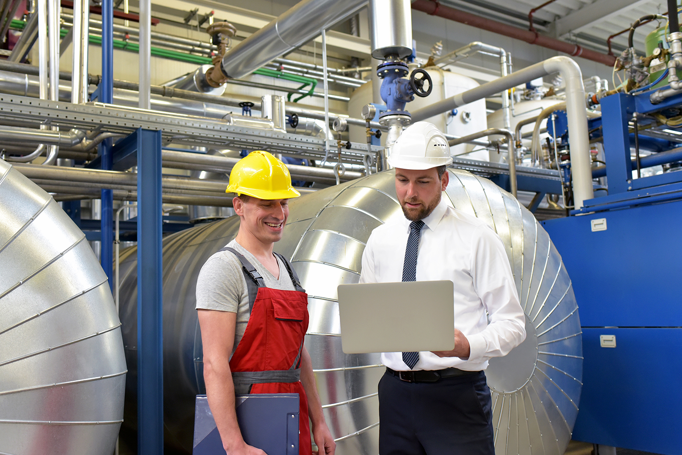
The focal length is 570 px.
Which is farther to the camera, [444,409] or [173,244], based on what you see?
[173,244]

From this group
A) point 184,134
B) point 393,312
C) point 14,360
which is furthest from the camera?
point 184,134

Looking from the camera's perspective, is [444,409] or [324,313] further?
[324,313]

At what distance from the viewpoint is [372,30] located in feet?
11.3

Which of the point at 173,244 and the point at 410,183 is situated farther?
the point at 173,244

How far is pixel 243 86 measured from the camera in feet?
26.9

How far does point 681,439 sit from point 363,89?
5619 mm

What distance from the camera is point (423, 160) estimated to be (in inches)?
68.7

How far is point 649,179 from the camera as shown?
363 cm

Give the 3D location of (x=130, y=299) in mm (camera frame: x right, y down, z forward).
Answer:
(-1486, 510, 4027)

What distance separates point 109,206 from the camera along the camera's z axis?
3.83m

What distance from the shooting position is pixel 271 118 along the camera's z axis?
4750mm

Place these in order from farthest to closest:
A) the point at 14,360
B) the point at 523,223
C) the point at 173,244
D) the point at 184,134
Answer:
the point at 173,244 > the point at 184,134 > the point at 523,223 > the point at 14,360

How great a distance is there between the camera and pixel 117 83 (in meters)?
5.80

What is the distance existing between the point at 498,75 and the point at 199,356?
8481 millimetres

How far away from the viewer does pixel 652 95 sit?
391 cm

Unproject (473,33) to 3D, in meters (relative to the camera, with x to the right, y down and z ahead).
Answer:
(2.29, -3.35, 9.85)

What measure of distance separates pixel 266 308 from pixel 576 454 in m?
3.36

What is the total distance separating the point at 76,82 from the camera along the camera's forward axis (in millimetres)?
3266

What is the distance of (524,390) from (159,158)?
7.60ft

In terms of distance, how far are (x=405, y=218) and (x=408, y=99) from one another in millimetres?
1536

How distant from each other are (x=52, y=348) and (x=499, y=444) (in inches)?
73.2

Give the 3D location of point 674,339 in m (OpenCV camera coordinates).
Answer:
(2.00, 0.67, 3.43)
